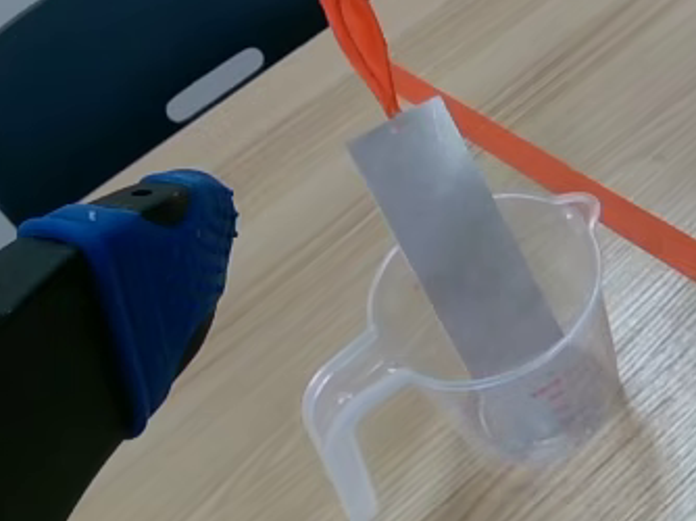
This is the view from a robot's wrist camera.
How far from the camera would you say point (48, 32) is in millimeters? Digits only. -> 740
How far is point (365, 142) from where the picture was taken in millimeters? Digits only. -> 330
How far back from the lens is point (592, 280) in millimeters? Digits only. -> 299
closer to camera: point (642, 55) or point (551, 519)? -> point (551, 519)
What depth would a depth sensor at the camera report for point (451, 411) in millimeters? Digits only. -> 309
